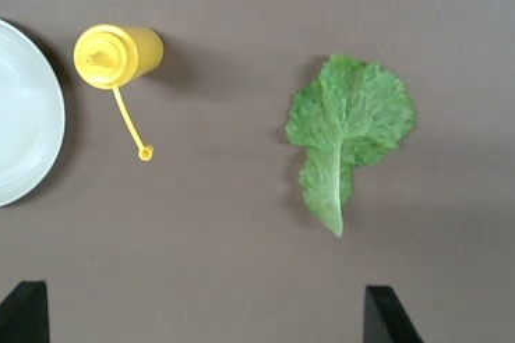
1. how far in front of the tool tip is the leaf at pixel [352, 116], along the approach
No need to be exact. Reply in plain English.
Looks like 364 millimetres.
2. How much should the claw move across and up or down to aim at the leaf at pixel [352, 116]? No need to be exact. Reply in plain English.
Roughly 117 millimetres to the right and 3 millimetres up.
